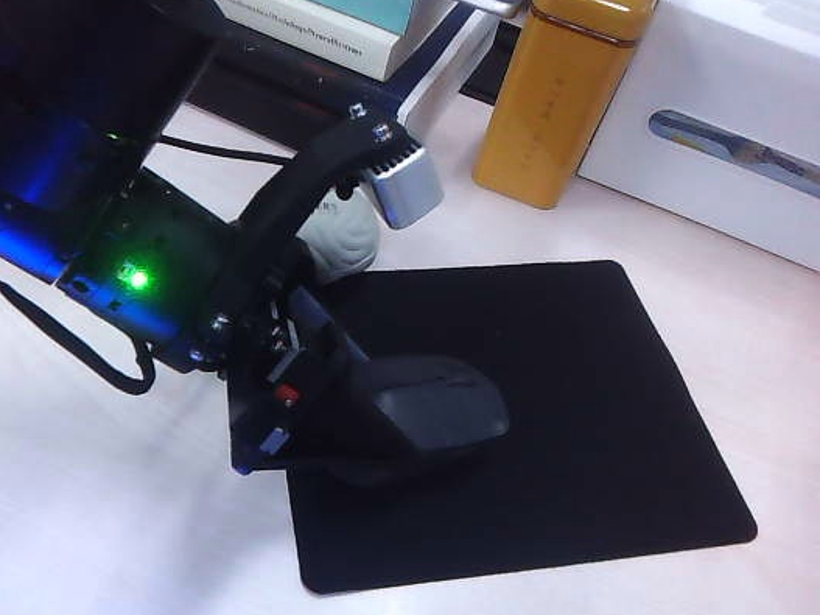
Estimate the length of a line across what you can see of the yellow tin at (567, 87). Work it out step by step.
True span ≈ 6.1 cm
Edges: (508, 64), (608, 104)
Apparent span = sqrt((608 - 508)^2 + (104 - 64)^2) = 108 px
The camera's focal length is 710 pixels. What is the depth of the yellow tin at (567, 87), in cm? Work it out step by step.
Depth = focal length * true span / apparent span = 710 * 6.1 / 108 = 40.1 cm
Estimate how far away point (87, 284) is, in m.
0.247
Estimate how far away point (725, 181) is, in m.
0.440
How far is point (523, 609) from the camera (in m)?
0.308
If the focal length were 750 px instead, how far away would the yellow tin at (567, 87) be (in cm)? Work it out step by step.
Depth = focal length * true span / apparent span = 750 * 6.1 / 108 = 42.4 cm
